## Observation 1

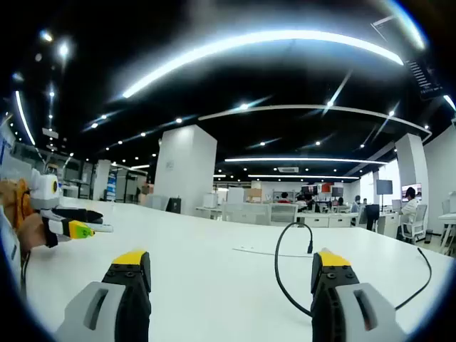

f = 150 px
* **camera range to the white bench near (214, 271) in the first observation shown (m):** 0.30
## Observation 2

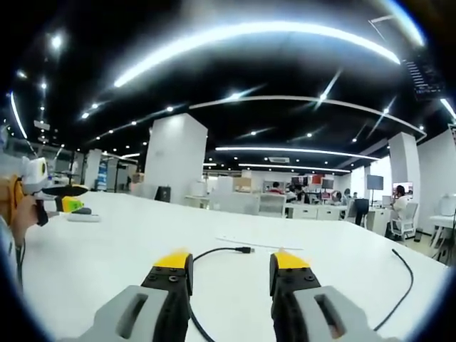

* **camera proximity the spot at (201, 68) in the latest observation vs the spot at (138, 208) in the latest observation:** spot at (138, 208) in the latest observation
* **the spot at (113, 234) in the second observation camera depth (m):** 0.35
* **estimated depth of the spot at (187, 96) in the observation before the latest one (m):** 2.70
